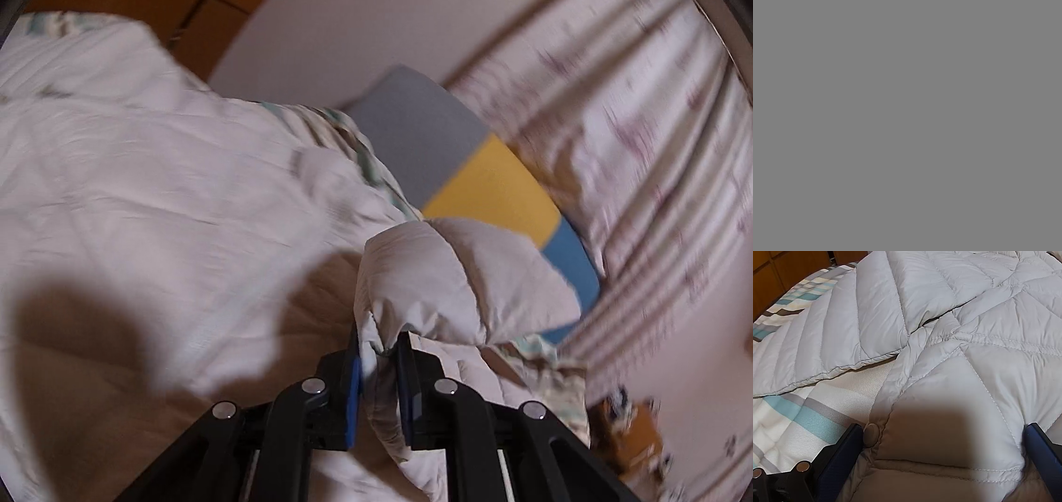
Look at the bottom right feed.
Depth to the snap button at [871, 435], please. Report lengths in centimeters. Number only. 11.2
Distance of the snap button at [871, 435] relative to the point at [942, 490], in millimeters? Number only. 53
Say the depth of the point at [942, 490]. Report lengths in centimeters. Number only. 7.9
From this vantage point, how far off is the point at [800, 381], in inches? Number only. 7.0
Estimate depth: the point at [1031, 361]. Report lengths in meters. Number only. 0.097
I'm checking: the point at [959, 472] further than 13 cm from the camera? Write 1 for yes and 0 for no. 0
